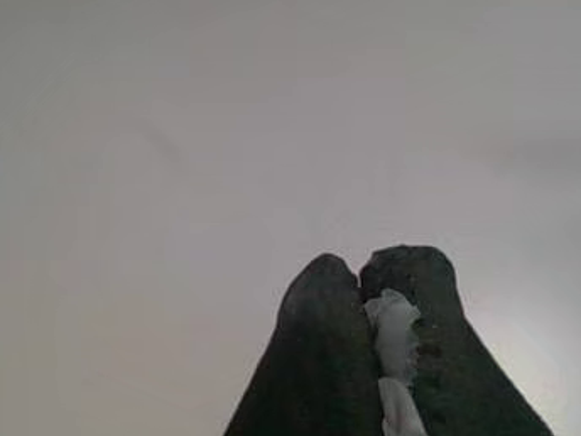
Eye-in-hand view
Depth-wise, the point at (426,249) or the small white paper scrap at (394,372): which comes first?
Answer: small white paper scrap at (394,372)
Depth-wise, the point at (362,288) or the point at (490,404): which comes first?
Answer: point at (490,404)
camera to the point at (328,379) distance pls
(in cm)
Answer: 6.7
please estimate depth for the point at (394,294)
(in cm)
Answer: 8.3
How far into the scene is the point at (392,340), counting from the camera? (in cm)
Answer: 7.4
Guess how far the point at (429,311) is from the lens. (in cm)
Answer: 7.8
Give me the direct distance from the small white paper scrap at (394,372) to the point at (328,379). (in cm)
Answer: 0.8
